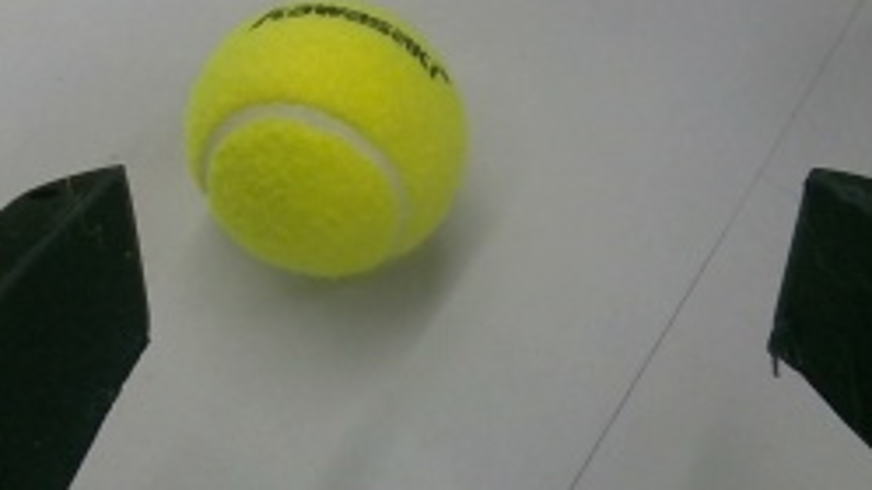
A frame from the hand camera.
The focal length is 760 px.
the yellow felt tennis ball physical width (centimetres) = 6
